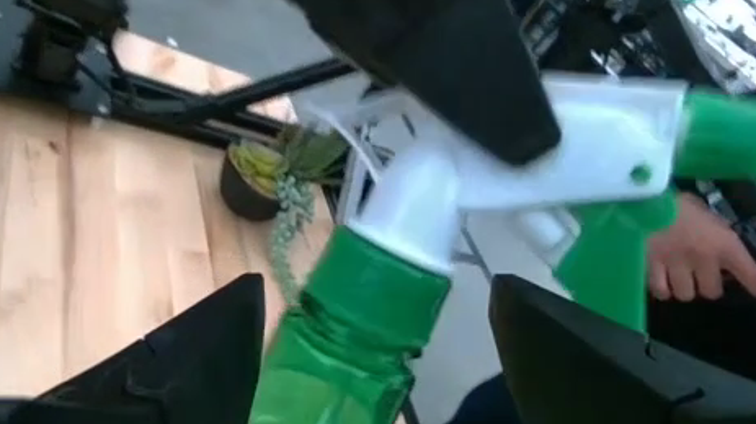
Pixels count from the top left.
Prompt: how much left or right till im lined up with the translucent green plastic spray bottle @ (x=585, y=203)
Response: 4.0 centimetres right, roughly.

